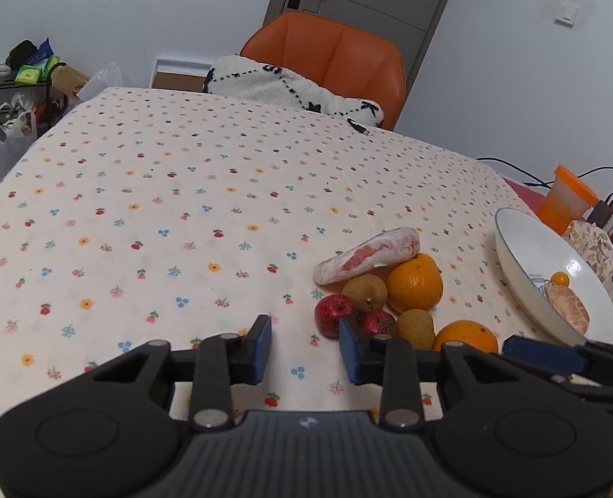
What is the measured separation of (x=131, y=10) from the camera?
3.549 ft

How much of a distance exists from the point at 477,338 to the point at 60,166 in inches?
13.41

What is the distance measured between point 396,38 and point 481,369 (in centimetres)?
184.0

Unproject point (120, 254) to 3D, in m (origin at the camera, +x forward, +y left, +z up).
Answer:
(0.178, 0.115, -0.004)

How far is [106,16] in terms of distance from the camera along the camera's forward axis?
1.054 metres

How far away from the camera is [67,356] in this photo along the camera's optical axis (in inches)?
4.79

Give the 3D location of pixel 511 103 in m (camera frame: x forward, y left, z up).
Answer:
(0.995, -0.800, 0.565)

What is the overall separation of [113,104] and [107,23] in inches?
54.77

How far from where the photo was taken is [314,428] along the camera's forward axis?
58 millimetres

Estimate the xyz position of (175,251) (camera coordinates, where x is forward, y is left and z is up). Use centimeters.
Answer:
(19.5, 8.3, -0.2)

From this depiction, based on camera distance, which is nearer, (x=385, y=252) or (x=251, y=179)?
(x=385, y=252)

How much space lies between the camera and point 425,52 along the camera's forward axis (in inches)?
59.11

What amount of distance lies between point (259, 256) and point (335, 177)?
15.4cm

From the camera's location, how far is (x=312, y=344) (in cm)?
17.6

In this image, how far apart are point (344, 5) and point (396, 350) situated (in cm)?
173.0

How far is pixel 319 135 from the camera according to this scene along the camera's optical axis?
0.408 m

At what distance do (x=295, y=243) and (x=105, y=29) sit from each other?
1.690 metres

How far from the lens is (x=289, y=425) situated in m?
0.058

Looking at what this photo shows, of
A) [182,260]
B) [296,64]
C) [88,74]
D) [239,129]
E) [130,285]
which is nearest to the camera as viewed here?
[130,285]

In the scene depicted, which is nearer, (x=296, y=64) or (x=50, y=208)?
(x=50, y=208)

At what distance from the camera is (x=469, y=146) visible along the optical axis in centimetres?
123.4

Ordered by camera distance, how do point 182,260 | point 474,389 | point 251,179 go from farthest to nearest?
point 251,179, point 182,260, point 474,389

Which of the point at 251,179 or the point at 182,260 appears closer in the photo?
the point at 182,260
